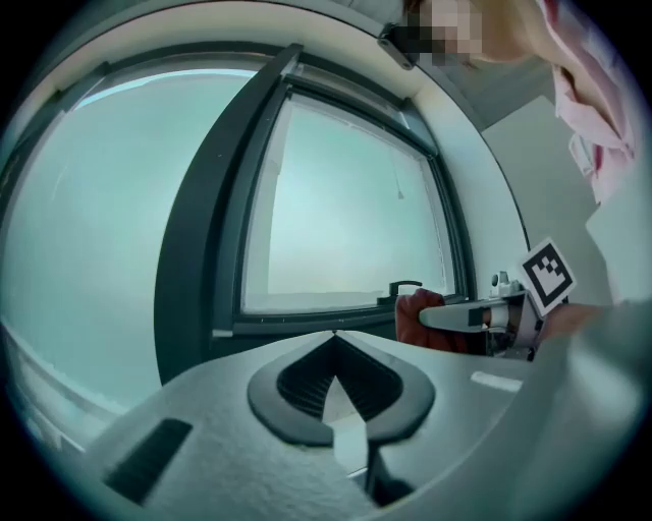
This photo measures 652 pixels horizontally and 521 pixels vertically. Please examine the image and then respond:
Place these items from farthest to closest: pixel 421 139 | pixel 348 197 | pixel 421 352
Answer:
pixel 421 139
pixel 348 197
pixel 421 352

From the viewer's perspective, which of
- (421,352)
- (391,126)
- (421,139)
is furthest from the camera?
(421,139)

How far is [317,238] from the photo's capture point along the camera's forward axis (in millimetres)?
394

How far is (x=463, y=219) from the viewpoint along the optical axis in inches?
22.83

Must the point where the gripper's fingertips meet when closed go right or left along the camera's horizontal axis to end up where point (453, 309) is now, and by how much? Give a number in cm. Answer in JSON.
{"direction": "right", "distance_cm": 12.9}

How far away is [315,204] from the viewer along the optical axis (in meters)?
0.412

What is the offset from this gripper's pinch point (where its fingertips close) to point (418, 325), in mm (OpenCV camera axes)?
(104, 32, 59)

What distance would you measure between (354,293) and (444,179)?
0.779m

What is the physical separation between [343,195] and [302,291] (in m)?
0.310

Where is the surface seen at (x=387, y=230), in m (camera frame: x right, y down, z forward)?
(0.197, -0.090, 0.499)

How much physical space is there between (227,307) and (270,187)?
1.007 feet

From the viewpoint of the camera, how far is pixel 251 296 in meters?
0.304

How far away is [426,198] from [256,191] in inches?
29.69

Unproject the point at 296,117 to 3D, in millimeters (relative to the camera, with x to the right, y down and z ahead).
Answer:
(-122, -528, 456)

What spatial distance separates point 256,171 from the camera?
11.44 inches

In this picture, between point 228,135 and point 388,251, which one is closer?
point 228,135

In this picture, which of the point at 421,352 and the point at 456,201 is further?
the point at 456,201

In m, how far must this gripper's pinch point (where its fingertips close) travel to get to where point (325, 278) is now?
0.270

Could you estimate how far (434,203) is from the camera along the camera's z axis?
2.182ft

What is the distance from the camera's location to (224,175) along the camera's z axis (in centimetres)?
22.3

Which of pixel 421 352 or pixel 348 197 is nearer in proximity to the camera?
pixel 421 352

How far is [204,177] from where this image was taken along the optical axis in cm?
20.7

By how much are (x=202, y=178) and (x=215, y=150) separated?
73mm

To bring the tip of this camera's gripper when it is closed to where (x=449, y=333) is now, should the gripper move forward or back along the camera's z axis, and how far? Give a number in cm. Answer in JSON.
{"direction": "forward", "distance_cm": 3.7}

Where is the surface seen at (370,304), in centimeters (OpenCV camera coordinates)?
(11.1, 12.9, 39.8)

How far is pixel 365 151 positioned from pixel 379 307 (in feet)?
1.944

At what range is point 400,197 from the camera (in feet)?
1.879
